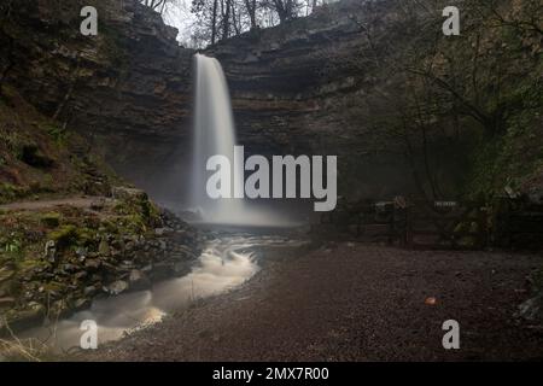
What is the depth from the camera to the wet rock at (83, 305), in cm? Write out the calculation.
Edge pixels: (75, 305), (92, 302)
Physical size across the line of sight ~ 36.5 cm
Size in the image = sqrt((92 - 75)**2 + (305 - 302)**2) = 17 px
Focal length ~ 370 px
Distance = focal length * physical size / size in the image = 370 * 36.5 / 17 = 794.4 cm
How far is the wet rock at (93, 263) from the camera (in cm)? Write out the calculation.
Edge pixels: (84, 263), (100, 262)
Physical size across the line of sight ~ 38.3 cm
Size in the image = sqrt((100 - 84)**2 + (263 - 262)**2) = 16 px
Distance = focal length * physical size / size in the image = 370 * 38.3 / 16 = 885.7 cm
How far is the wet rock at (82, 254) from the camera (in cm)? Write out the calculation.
Edge pixels: (81, 246), (81, 262)
Physical size across the line of sight ~ 39.3 cm
Size in the image = 262 - 246 = 16 px
Distance = focal length * physical size / size in the image = 370 * 39.3 / 16 = 908.8 cm
